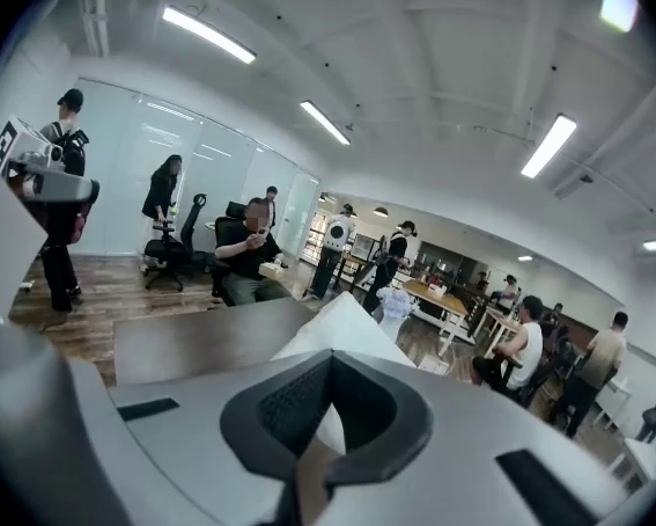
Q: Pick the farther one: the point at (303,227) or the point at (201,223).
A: the point at (303,227)
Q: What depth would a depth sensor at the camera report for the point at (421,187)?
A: 3.25 m
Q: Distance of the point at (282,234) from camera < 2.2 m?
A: nope
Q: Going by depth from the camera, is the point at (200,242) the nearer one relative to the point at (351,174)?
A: yep
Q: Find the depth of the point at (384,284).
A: 2.59 m
